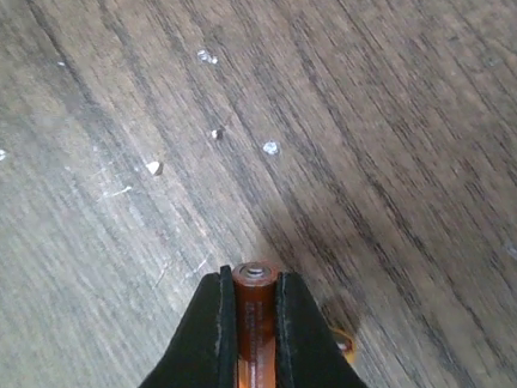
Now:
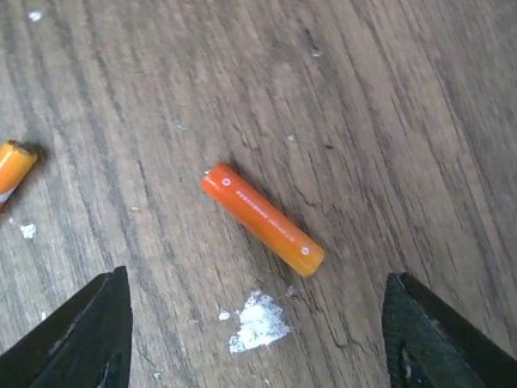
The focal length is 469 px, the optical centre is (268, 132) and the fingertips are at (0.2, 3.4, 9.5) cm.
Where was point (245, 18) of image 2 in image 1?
out of view
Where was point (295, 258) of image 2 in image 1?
out of view
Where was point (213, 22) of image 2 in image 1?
out of view
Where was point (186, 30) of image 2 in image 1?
[488, 112]
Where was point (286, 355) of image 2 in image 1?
out of view
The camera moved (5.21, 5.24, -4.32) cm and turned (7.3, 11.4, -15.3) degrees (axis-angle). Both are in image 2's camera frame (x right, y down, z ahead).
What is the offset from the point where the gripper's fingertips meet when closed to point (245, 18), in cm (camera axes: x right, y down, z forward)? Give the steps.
Match in image 1: out of view, so can't triangulate
Depth ≈ 15.3 cm
Right of the camera = (x - centre x) * depth / focal length = (245 - 268) * 15.3 / 469 = -0.8 cm
Down from the camera = (y - centre y) * depth / focal length = (18 - 132) * 15.3 / 469 = -3.7 cm
Offset = (right, down, depth) - fingertips = (-0.8, -3.7, 15.3) - (0.2, 3.4, 9.5) = (-1.0, -7.1, 5.8) cm
Between the fingers? no
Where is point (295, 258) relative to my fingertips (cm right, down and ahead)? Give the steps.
Match in image 1: out of view, so can't triangulate
Depth ≈ 13.7 cm
Right of the camera = (x - centre x) * depth / focal length = (295 - 268) * 13.7 / 469 = 0.8 cm
Down from the camera = (y - centre y) * depth / focal length = (258 - 132) * 13.7 / 469 = 3.7 cm
Offset = (right, down, depth) - fingertips = (0.8, 3.7, 13.7) - (0.2, 3.4, 9.5) = (0.6, 0.3, 4.2) cm
Between the fingers? no
